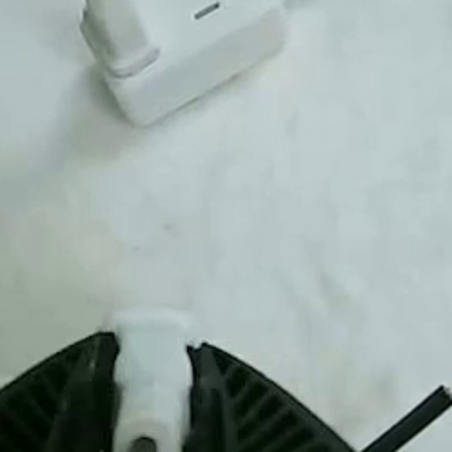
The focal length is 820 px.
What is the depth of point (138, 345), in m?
0.134
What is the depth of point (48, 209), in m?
0.220
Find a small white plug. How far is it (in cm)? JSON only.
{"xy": [151, 383], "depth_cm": 12.5}
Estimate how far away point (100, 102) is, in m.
0.227
